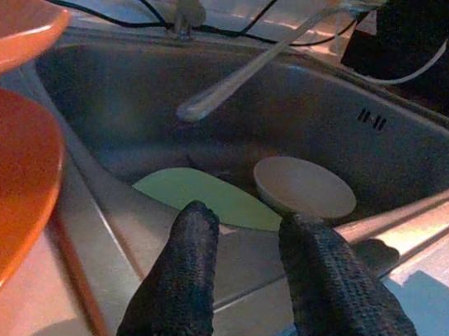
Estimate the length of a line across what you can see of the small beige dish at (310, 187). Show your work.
Real size ≈ 16.3 cm
Edge pixels: (255, 179), (353, 194)
Size in pixels = sqrt((353 - 255)^2 + (194 - 179)^2) = 99 px
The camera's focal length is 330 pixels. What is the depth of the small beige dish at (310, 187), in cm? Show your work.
Depth = focal length * real size / size in pixels = 330 * 16.3 / 99 = 54.3 cm
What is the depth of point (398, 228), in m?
0.210
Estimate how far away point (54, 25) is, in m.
0.139
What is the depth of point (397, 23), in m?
0.521
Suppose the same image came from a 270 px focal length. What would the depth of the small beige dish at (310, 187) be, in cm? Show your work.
Depth = focal length * real size / size in pixels = 270 * 16.3 / 99 = 44.5 cm
